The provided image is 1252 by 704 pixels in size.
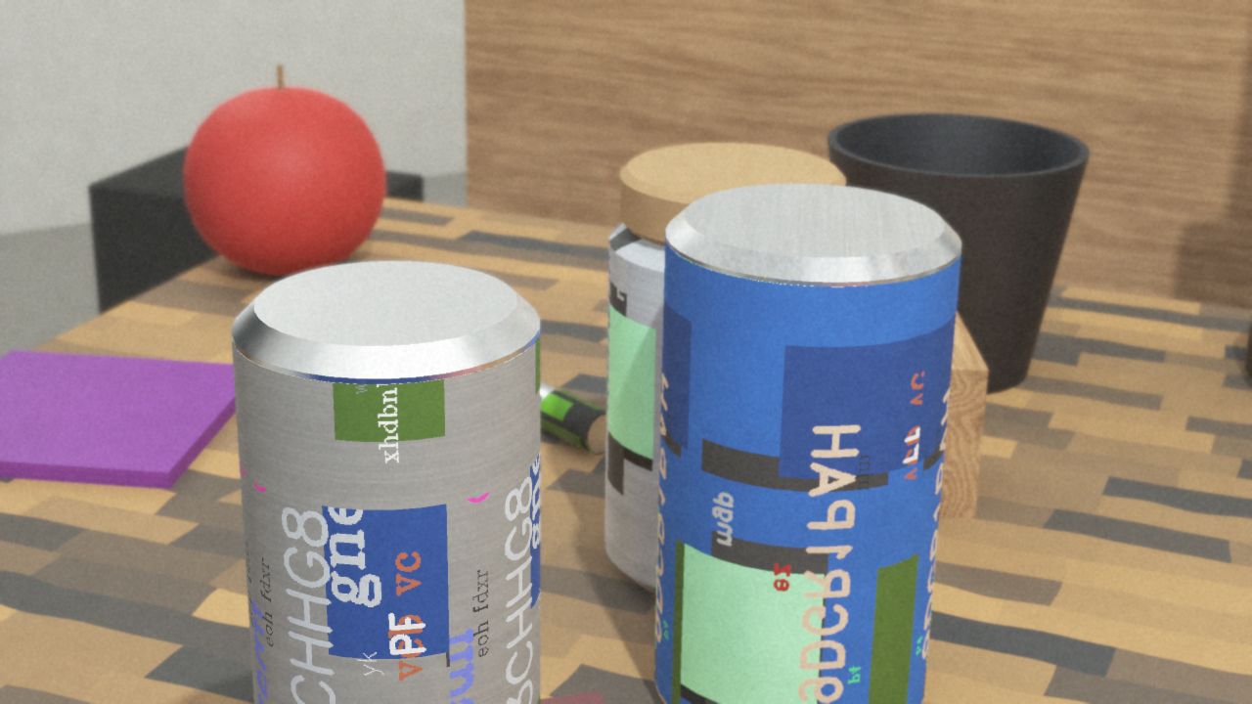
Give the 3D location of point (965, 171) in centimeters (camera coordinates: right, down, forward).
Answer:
(12.6, -6.7, 68.3)

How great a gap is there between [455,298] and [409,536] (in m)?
0.04

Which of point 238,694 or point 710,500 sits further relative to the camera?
point 238,694

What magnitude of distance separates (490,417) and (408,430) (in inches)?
0.58

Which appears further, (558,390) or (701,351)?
(558,390)

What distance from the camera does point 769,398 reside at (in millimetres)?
394

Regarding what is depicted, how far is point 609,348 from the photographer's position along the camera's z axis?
49.1cm

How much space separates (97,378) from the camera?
0.63m

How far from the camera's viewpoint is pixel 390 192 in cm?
248.2

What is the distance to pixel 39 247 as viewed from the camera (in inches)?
143.38

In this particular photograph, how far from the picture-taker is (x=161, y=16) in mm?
3754

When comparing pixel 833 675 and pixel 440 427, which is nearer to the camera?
pixel 440 427

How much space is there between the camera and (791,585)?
1.339 ft

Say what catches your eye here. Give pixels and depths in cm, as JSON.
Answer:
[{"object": "tile", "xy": [109, 417], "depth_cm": 59.8}]

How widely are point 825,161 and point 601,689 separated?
14.9cm

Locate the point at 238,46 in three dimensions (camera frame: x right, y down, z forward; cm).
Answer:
(-80.9, -63.8, 385.8)

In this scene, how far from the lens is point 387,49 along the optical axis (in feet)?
13.24

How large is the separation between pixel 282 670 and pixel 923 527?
160 mm
